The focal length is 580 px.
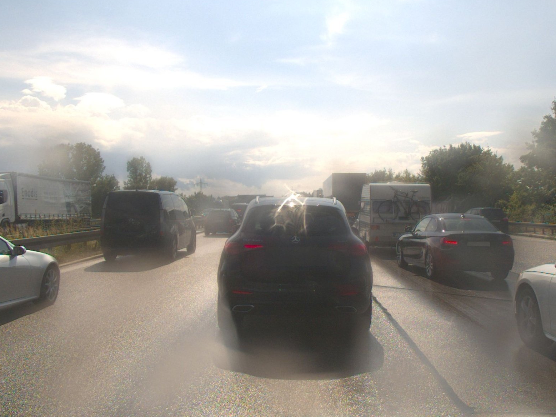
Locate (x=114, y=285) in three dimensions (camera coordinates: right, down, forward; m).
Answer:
(-3.28, 1.48, 11.69)

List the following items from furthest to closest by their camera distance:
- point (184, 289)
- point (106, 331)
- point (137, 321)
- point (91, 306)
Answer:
point (184, 289) > point (91, 306) > point (137, 321) > point (106, 331)

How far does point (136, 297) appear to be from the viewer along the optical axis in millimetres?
10005

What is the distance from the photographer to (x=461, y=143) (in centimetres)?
6683

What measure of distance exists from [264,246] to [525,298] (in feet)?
10.2

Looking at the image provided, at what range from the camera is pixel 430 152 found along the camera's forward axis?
235ft

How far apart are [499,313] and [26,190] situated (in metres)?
37.1

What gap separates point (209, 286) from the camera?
11.6 meters

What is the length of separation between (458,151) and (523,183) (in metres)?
15.5

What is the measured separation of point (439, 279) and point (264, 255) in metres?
7.28

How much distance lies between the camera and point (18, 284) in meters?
7.93

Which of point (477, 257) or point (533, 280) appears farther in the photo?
point (477, 257)

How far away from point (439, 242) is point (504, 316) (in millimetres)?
3991

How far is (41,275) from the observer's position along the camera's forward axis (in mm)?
8690

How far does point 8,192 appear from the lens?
37102 mm

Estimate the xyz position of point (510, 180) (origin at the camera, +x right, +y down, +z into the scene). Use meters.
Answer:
(23.46, -2.71, 57.47)

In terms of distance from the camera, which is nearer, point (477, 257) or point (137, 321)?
point (137, 321)

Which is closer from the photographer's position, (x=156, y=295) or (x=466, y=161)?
(x=156, y=295)

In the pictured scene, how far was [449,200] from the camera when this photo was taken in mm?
64877

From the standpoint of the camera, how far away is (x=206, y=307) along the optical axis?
8918mm

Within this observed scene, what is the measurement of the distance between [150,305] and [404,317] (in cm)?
391

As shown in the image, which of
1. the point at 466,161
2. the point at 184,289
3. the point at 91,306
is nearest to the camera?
the point at 91,306

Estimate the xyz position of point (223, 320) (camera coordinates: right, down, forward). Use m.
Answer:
(-0.62, 1.23, 6.64)
